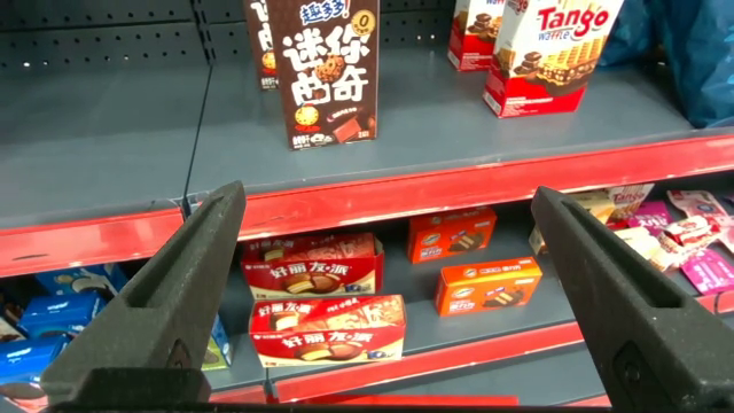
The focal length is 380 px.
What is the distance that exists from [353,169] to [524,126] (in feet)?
0.667

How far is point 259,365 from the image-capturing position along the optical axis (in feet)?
2.051

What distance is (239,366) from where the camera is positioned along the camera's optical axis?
2.046ft

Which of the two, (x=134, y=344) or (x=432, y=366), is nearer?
(x=134, y=344)

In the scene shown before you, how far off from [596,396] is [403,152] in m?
0.742

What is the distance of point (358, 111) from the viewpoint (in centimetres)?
36.9

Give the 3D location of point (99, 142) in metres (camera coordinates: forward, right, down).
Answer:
(0.387, -0.281, -0.069)

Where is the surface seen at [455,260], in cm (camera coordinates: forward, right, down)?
(79.8, 19.2, 11.3)

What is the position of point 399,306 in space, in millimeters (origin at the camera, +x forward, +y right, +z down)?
(601, 54, 159)

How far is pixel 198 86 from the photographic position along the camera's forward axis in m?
0.473

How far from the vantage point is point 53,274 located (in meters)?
0.600

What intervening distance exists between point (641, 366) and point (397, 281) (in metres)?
0.692

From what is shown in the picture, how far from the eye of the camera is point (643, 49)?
1.629ft

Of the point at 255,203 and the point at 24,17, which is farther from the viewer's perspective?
the point at 24,17

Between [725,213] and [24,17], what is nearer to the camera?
[24,17]

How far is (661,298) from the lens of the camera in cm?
8.2

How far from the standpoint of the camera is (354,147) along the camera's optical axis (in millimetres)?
382

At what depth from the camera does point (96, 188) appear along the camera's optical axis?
0.337 meters

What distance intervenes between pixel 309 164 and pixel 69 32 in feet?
1.297

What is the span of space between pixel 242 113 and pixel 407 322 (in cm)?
47.2

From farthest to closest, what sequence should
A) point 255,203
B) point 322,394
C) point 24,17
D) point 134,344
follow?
point 322,394
point 24,17
point 255,203
point 134,344

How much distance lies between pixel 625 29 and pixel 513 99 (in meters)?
0.213

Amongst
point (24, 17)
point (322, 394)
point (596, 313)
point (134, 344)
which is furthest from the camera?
point (322, 394)
